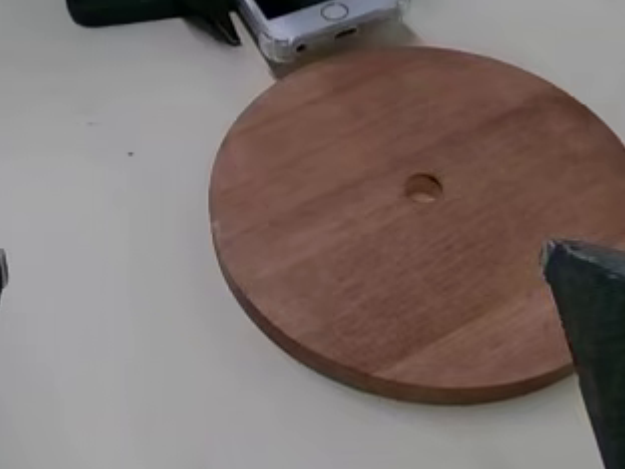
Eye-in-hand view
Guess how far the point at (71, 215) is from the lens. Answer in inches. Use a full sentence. As far as I can tell, the point at (71, 215) is 10.7 inches from the camera.
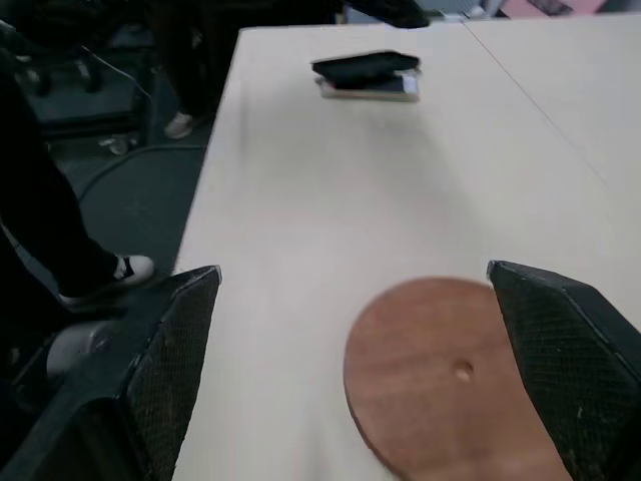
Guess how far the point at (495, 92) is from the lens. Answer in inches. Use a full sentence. As far as I can tell, the point at (495, 92) is 18.8 inches from the camera.
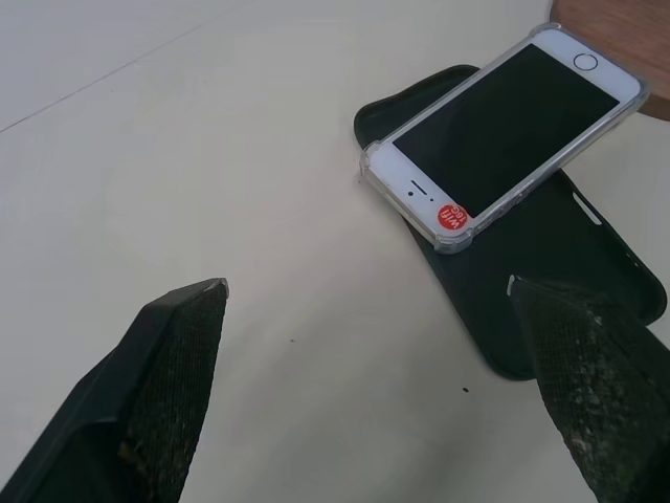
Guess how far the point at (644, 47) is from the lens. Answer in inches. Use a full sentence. As far as I can tell, the point at (644, 47) is 8.1 inches from the camera.
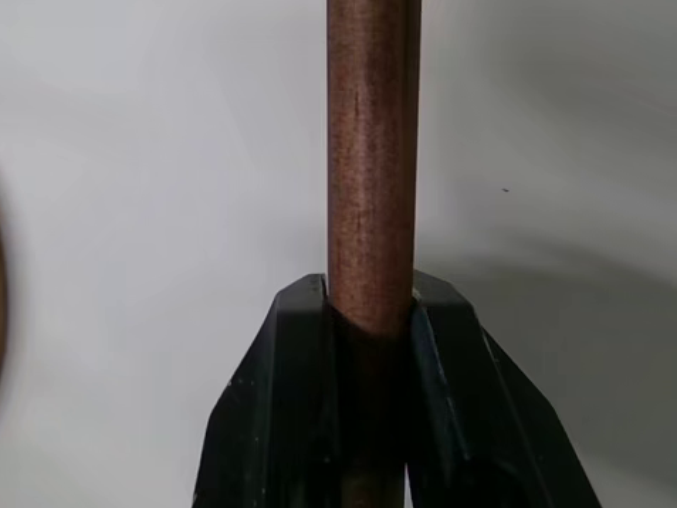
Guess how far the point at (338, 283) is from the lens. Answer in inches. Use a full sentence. As far as I can tell, the point at (338, 283) is 3.0 inches from the camera.
